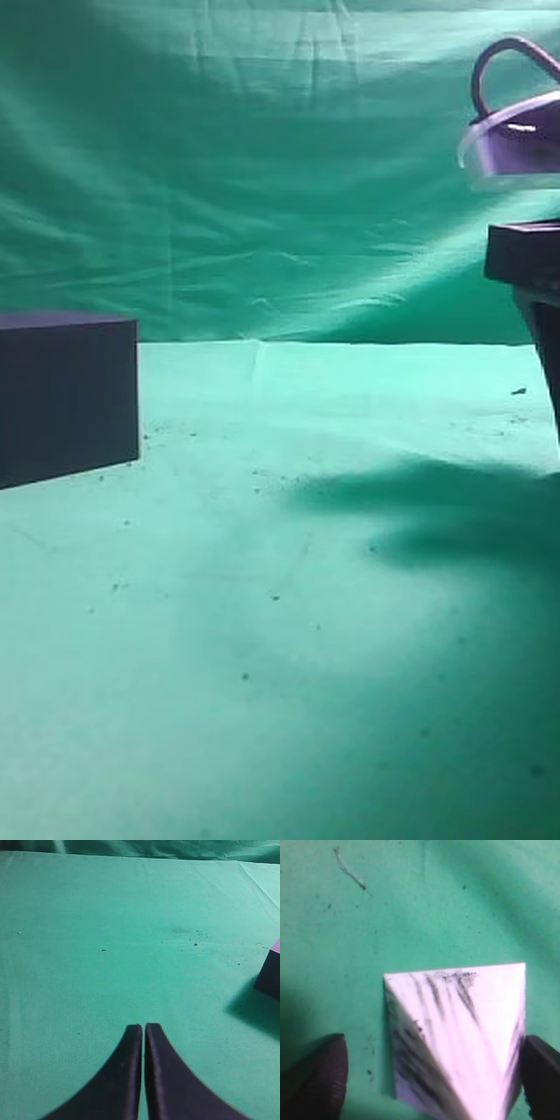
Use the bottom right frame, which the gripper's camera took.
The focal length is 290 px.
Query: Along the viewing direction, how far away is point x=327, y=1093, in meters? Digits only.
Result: 0.098
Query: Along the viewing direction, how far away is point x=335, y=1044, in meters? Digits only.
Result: 0.104
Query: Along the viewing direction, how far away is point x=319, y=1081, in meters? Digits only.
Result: 0.092
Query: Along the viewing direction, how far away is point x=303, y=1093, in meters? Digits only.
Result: 0.081
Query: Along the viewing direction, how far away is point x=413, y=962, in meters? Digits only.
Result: 0.111
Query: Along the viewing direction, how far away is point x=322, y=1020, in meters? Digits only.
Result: 0.114
